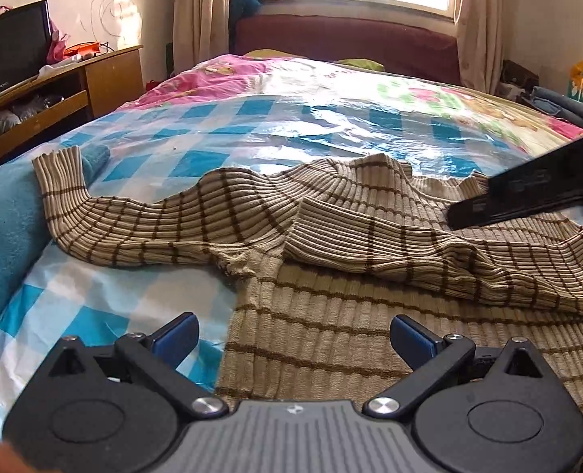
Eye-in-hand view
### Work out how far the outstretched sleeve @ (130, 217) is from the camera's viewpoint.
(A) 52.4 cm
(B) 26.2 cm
B

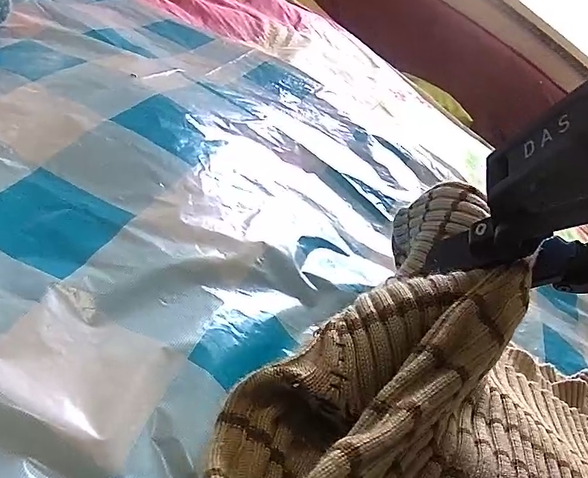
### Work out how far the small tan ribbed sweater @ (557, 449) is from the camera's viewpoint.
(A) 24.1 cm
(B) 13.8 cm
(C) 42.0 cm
A

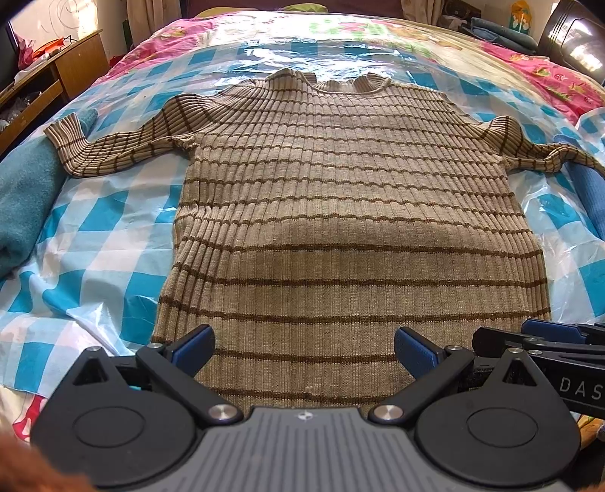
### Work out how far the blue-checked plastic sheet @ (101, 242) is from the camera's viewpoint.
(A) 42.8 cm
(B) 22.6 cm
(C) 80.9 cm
B

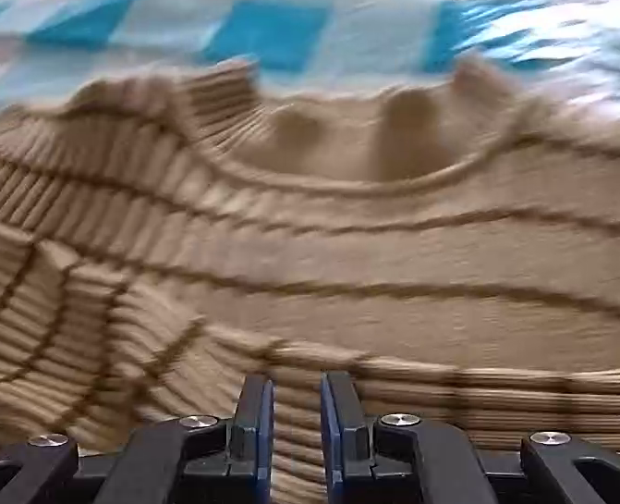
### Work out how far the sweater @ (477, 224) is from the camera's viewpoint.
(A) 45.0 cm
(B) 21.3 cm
B

